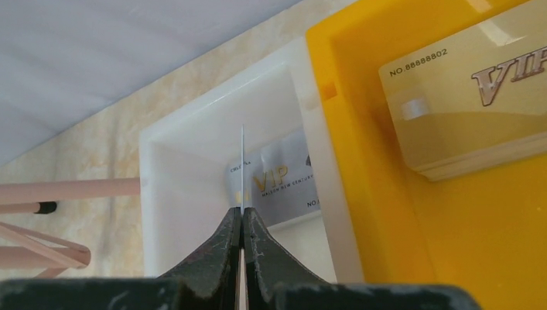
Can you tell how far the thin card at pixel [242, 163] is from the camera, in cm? ~23.6 centimetres.
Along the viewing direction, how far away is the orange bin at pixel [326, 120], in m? ~0.139 metres.
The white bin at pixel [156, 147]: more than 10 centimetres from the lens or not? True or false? True.
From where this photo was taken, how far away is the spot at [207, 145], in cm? ~21.7 centimetres.
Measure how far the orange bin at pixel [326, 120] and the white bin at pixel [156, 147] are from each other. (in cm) ~11.3 centimetres.
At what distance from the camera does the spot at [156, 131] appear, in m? ~0.199 metres.
